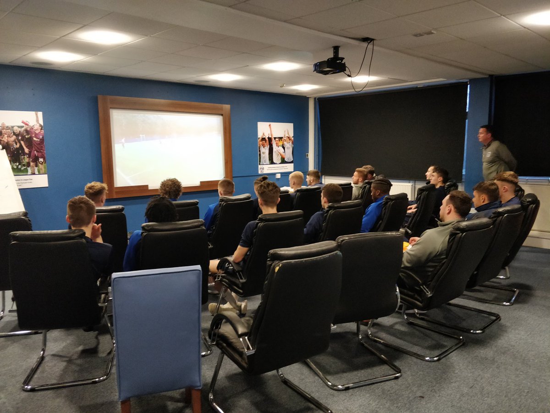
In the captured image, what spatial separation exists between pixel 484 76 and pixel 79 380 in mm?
7191

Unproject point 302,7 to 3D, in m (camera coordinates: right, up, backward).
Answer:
(0.23, 1.67, -3.49)

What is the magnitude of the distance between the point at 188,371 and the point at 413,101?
24.1 feet

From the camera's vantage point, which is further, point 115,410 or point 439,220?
point 439,220

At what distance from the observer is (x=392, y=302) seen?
2.61 meters

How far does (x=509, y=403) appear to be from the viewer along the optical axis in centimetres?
234

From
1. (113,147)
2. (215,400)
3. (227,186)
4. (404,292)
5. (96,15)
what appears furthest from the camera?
(113,147)

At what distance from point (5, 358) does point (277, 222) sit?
7.02 ft

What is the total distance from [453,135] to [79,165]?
640 cm

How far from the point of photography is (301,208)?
5.02 metres

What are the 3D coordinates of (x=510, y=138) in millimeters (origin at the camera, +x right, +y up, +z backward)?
(3947, 1139, -6957)

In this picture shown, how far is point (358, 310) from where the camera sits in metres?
2.51

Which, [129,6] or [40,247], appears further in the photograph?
[129,6]

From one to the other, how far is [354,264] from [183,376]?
109cm

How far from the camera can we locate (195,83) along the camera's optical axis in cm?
747

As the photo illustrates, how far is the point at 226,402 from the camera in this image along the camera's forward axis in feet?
7.79

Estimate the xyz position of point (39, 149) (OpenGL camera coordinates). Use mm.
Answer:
(-3354, 813, -5922)

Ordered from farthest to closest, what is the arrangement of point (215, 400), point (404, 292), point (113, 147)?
point (113, 147) > point (404, 292) > point (215, 400)

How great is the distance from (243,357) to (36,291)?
1.26 m

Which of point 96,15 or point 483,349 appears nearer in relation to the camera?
point 483,349

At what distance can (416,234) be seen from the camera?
521 cm

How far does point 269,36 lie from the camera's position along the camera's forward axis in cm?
424

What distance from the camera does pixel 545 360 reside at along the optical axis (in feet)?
9.30
